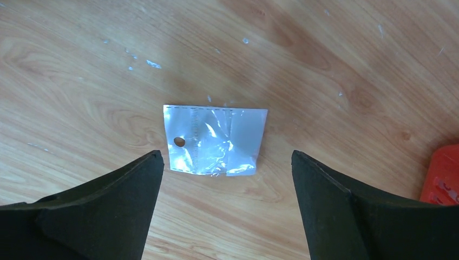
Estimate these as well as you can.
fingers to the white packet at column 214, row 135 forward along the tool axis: 1.4 cm
